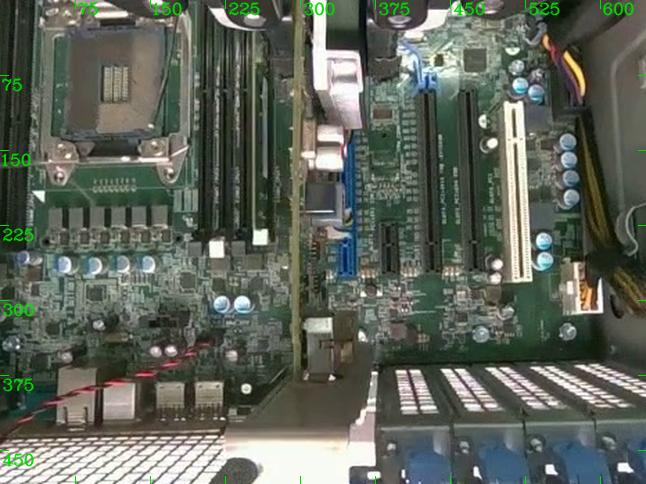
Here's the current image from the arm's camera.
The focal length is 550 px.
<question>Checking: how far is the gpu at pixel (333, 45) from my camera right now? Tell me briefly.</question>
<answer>11.9 centimetres, roughly.</answer>
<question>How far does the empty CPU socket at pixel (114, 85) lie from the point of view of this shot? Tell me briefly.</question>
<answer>Depth: 28.5 centimetres.</answer>
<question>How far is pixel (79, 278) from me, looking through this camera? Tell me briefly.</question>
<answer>About 28.1 centimetres from the camera.</answer>
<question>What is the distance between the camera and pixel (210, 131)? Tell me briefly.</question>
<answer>Around 27.6 centimetres.</answer>
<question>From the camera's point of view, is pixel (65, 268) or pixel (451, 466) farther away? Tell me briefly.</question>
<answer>Pixel (65, 268) is the more distant one.</answer>
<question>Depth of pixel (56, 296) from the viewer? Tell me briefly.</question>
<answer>I'd estimate 28.2 centimetres.</answer>
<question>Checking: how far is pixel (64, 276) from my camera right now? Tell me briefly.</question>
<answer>It's roughly 28.2 centimetres from the lens.</answer>
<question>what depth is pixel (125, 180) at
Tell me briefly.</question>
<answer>28.1 centimetres.</answer>
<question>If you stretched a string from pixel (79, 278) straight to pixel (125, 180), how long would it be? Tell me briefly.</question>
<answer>Looks like 5.3 centimetres.</answer>
